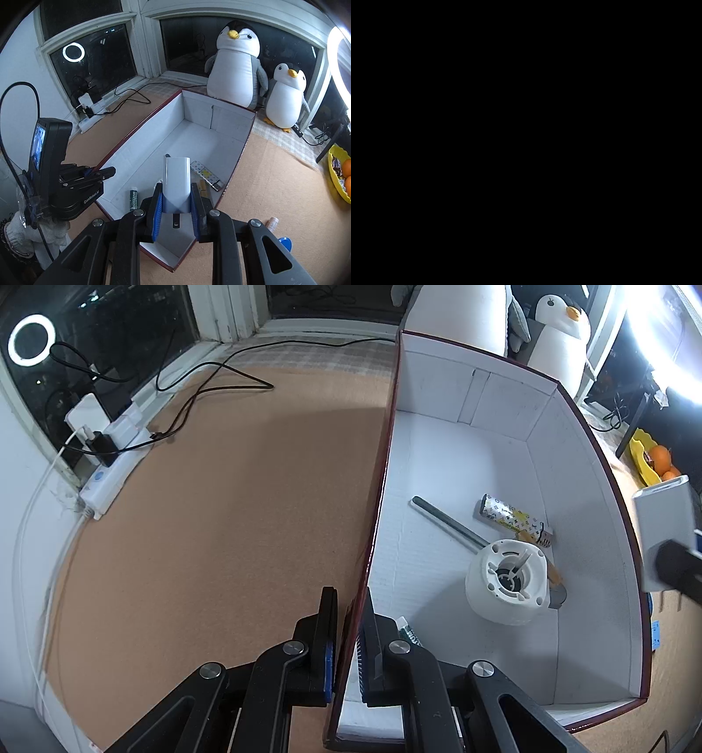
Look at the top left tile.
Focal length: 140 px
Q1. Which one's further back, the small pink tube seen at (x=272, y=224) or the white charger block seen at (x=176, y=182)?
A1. The small pink tube is the farther one.

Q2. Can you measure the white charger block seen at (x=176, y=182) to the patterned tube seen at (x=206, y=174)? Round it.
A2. Estimated: 0.18 m.

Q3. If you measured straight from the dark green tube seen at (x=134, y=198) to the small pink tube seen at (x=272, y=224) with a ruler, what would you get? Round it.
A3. 0.28 m

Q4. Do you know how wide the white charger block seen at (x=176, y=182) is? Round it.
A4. It measures about 0.02 m.

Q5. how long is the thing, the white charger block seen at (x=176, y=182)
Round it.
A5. Roughly 0.05 m at its longest.

